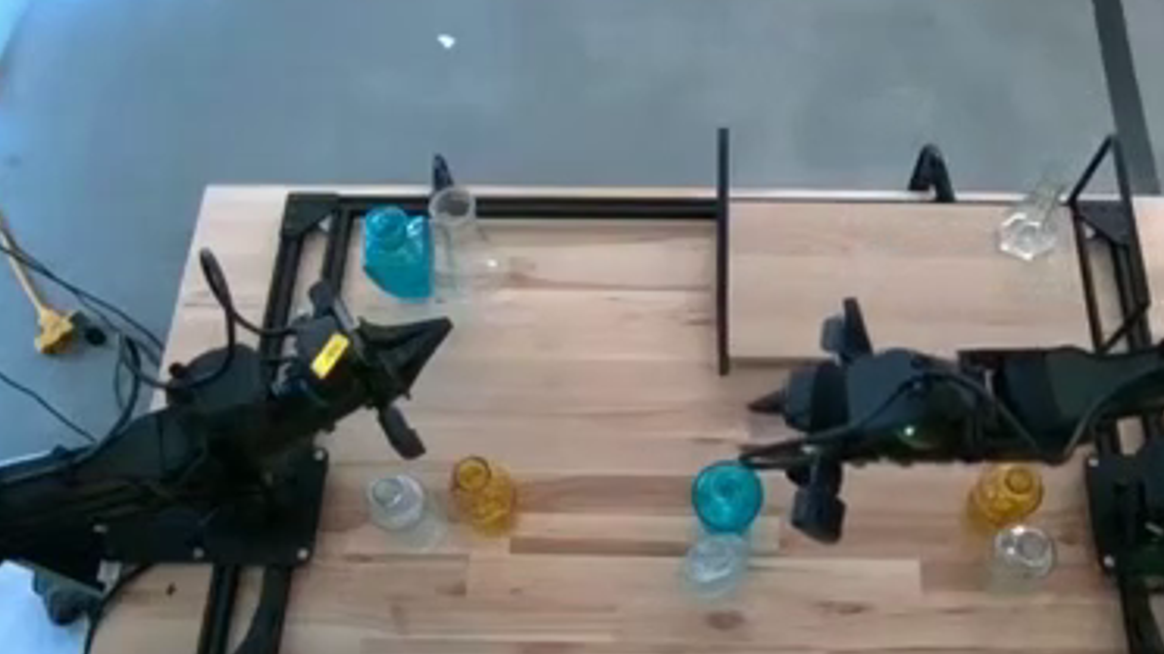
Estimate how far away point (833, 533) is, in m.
0.789
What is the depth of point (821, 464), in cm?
80.2
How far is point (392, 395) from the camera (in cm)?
89.3
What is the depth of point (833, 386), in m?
0.760
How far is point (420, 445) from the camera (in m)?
0.875
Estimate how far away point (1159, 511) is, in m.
0.908
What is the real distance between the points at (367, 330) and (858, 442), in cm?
44.4
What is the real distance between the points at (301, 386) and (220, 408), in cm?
9.3
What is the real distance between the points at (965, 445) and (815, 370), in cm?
12.4
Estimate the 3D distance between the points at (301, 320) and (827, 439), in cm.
44.8
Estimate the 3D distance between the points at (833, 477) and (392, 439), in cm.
37.4
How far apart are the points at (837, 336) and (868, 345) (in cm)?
4.4
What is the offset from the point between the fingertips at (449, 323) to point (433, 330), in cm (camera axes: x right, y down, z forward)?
-1.2, 0.6, -1.1
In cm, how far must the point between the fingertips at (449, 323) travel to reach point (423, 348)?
3.5
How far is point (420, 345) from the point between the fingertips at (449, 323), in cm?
3.5
